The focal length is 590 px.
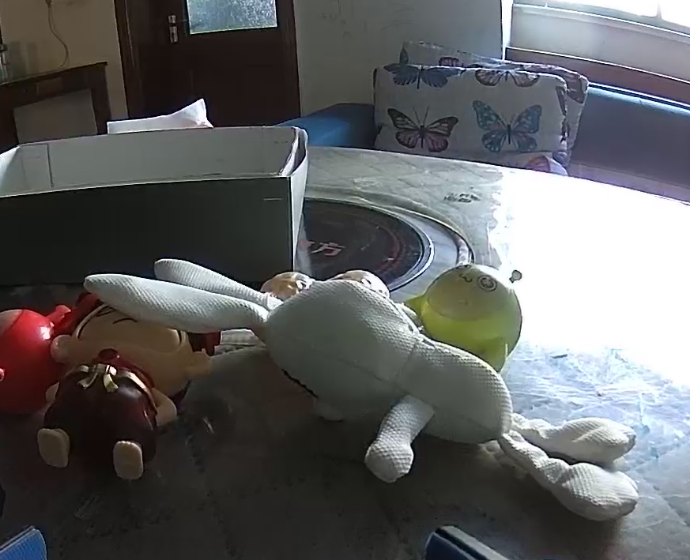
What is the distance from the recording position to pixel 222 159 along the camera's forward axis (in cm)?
52.7

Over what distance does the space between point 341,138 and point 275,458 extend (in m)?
1.553

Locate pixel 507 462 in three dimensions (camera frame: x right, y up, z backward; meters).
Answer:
(0.067, -0.070, -0.222)

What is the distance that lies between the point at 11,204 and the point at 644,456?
390 millimetres

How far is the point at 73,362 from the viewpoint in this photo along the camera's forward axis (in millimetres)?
220

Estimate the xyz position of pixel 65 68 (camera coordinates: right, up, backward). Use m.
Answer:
(-1.323, 1.122, -2.563)

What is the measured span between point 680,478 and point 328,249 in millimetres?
291

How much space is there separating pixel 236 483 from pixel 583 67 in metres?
2.408

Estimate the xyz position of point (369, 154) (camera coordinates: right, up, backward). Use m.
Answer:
(0.034, 0.158, -0.725)

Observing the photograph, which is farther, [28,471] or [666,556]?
[28,471]

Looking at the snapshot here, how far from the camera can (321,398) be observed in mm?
224

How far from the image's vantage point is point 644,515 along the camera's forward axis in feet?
0.637

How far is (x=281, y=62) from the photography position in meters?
2.274

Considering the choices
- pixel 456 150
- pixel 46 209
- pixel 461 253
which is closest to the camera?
pixel 46 209

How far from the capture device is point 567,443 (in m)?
0.214

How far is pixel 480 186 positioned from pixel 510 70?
1282mm

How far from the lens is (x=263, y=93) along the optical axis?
2530 millimetres

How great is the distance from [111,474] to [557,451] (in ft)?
0.583

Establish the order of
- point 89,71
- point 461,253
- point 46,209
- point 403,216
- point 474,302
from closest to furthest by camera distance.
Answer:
1. point 474,302
2. point 46,209
3. point 461,253
4. point 403,216
5. point 89,71

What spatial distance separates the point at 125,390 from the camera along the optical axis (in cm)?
19.0

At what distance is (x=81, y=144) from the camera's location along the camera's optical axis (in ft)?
1.683

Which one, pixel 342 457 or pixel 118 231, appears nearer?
pixel 342 457
